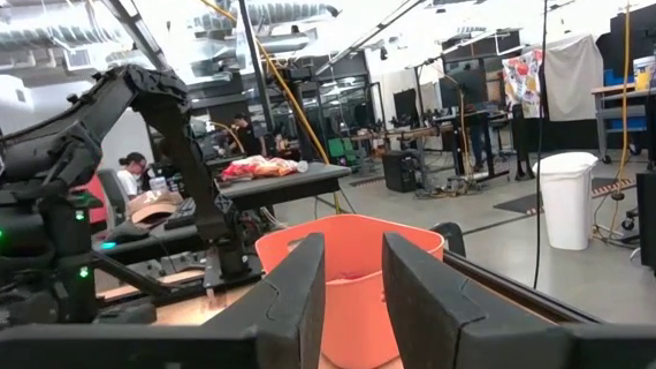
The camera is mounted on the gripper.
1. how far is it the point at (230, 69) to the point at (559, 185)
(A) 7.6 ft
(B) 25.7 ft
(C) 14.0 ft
C
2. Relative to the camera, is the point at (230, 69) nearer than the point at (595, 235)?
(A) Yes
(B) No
B
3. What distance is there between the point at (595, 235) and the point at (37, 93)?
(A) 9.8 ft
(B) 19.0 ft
B
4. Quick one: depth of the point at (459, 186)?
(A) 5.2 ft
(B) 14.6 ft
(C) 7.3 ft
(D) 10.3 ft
B
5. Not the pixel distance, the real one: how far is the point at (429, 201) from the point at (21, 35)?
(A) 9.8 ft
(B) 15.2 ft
B
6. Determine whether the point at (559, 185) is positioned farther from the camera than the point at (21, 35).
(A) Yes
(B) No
B
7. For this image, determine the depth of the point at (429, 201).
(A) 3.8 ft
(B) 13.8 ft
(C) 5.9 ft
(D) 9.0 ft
B
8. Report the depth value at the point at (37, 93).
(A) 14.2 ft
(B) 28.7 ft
A
